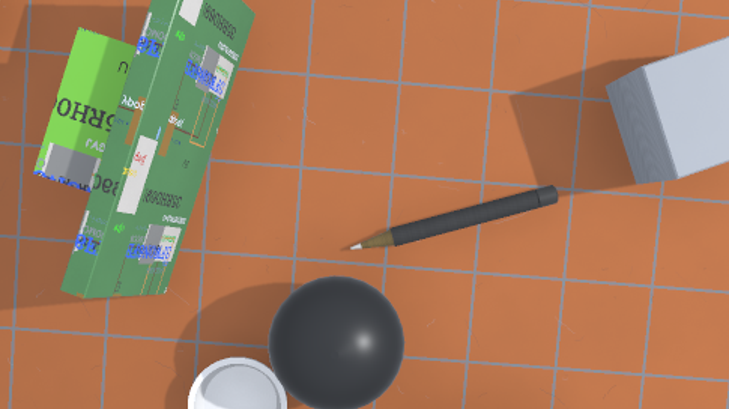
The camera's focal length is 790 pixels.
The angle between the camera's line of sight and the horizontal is 89°.
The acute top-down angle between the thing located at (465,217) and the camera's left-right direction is 15°.
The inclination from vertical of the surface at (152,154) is 12°.
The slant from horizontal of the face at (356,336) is 23°.
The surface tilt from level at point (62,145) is 0°.
